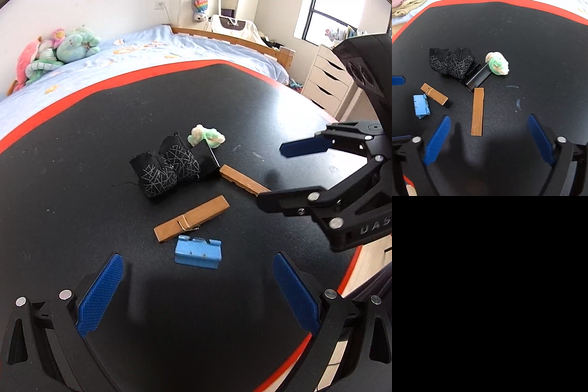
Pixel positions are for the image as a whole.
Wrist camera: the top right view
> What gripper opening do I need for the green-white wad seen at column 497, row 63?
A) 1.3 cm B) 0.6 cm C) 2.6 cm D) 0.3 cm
C
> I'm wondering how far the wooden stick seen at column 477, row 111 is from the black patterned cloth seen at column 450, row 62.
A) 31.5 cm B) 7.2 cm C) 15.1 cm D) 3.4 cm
B
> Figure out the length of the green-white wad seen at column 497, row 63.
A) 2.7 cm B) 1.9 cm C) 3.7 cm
C
